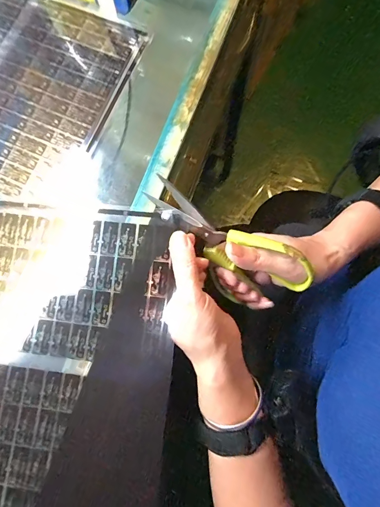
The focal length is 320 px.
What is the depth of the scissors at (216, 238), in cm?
27.9
